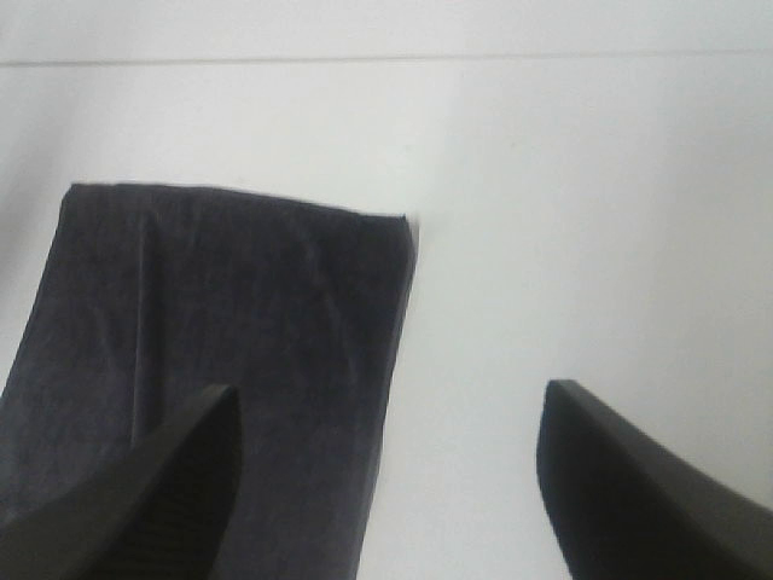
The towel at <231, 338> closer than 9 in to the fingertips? Nope.
